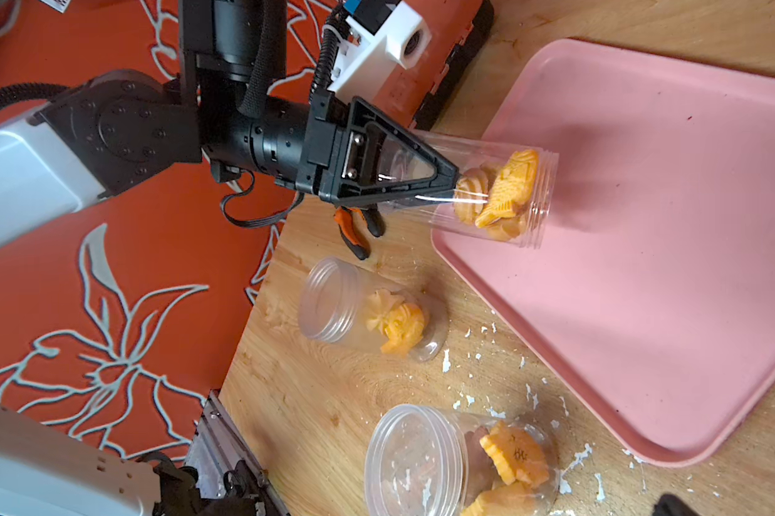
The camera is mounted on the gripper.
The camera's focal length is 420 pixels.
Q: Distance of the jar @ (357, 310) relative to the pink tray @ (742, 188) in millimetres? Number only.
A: 274
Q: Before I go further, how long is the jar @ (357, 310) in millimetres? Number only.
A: 139
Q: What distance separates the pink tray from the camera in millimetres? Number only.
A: 262
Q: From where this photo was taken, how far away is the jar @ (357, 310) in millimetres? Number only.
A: 331
